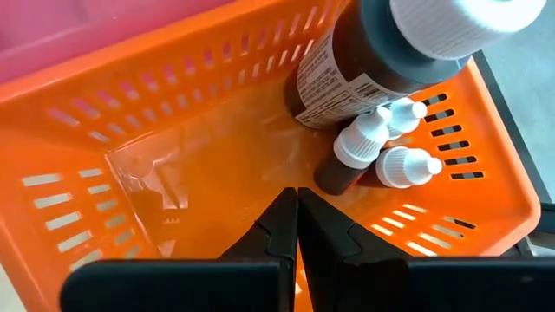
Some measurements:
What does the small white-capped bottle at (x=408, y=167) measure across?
15 millimetres

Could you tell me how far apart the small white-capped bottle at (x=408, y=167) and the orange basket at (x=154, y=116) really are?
Somewhere around 105 millimetres.

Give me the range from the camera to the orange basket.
About 119 millimetres from the camera.

